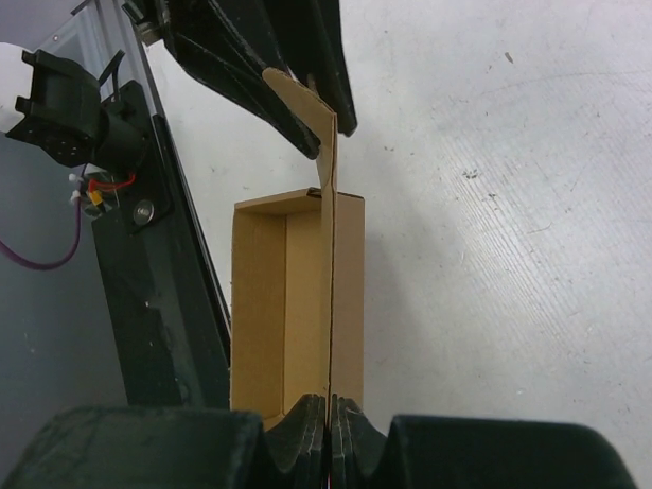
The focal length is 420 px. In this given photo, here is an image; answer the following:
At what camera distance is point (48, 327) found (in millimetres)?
514

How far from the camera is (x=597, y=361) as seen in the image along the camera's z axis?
0.295 m

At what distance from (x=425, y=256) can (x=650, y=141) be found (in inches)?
7.38

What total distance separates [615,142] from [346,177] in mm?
220

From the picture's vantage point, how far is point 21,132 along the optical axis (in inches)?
14.77

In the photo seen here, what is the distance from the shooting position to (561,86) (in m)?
0.341

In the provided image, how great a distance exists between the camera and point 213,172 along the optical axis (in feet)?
1.519

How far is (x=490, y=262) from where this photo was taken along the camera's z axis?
0.335 meters

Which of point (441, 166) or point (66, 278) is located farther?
point (66, 278)

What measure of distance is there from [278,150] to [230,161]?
5.9 cm

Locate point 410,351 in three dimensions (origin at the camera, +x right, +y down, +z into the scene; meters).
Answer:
(0.070, 0.088, 0.345)

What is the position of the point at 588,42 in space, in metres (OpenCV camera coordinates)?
(0.217, -0.167, 0.339)

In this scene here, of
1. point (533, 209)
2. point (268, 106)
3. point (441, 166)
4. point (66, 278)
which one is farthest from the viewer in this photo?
point (66, 278)

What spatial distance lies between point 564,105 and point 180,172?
15.58 inches

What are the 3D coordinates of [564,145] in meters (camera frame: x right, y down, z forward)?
(0.192, -0.079, 0.331)

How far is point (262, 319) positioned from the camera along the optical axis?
32.4cm

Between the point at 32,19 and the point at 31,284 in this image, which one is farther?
the point at 32,19

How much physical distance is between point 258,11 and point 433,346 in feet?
0.906

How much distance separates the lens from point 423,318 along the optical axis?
0.346 meters

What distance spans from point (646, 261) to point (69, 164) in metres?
0.529

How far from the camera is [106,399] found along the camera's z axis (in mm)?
458

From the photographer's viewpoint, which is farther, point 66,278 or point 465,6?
point 66,278

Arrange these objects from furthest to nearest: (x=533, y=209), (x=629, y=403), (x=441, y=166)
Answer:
(x=441, y=166), (x=533, y=209), (x=629, y=403)
